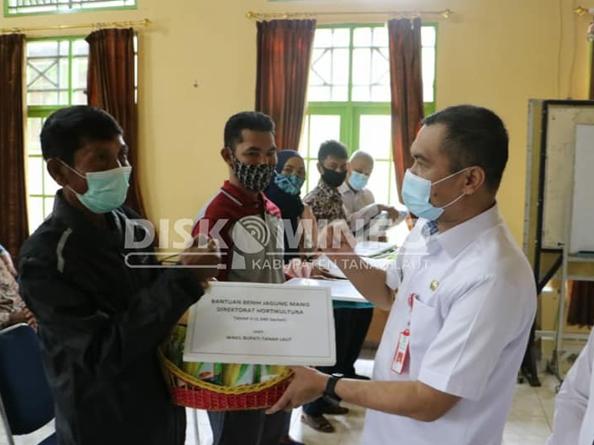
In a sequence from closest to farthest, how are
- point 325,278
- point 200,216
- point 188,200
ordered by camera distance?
1. point 200,216
2. point 325,278
3. point 188,200

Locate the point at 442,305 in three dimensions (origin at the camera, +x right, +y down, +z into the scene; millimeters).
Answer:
(305, 174, 1178)

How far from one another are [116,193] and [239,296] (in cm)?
38

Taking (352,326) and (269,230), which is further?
(352,326)

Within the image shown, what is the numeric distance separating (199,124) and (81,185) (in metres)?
4.77

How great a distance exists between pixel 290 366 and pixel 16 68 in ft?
20.5

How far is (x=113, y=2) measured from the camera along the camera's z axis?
6.00 meters

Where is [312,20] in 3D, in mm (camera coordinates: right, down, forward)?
(154, -1997, 5487)

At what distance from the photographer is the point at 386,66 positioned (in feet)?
18.5

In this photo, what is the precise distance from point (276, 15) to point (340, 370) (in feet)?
12.2

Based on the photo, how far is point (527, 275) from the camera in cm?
116

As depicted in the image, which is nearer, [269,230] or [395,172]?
[269,230]

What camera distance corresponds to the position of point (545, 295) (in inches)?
202

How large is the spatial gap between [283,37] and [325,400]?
3638 millimetres

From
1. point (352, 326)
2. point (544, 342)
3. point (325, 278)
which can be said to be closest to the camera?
point (325, 278)

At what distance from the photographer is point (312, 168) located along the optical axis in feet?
19.3

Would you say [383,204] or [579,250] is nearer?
[579,250]

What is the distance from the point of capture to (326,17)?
5.56 m

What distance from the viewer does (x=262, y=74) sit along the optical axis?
562 centimetres

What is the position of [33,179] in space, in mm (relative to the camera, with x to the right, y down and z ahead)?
(-3130, -505, 6473)

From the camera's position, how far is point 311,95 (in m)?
5.80

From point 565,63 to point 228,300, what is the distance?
16.4ft

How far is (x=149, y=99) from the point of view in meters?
6.00
